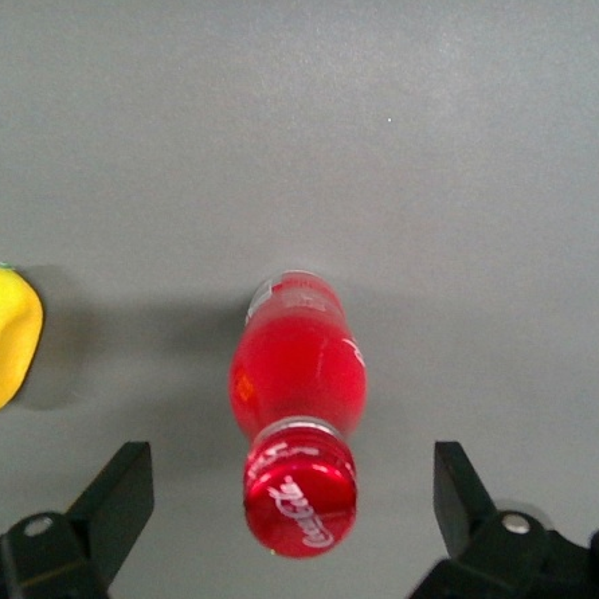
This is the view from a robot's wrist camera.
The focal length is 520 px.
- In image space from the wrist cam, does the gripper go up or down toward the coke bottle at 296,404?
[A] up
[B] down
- A
